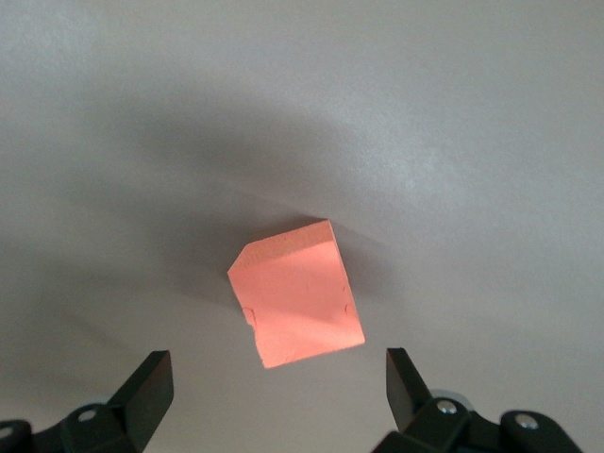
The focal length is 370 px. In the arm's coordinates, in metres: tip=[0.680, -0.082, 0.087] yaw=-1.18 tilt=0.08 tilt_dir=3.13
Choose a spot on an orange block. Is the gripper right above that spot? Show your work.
Orange block: pixel (288, 278)
Going straight down, the gripper lands at: (286, 322)
Error right in the picture ≈ 0.001 m
Error up in the picture ≈ 0.024 m
Picture right, in the arm's axes = (cos(yaw), sin(yaw)) = (cos(-1.18), sin(-1.18)) = (0.381, -0.925)
Picture up, in the arm's axes = (-sin(yaw), cos(yaw)) = (0.925, 0.381)
Move = error right × picture right + error up × picture up = 0.001 × (0.381, -0.925) + 0.024 × (0.925, 0.381) = (0.023, 0.008) m
Target = tip + move = (0.680, -0.082) + (0.023, 0.008) = (0.703, -0.074) m
Length of the move = √(0.023² + 0.008²) = 0.024 m
Lined up (within 0.02 m)? 0.024 ≥ 0.02, so no
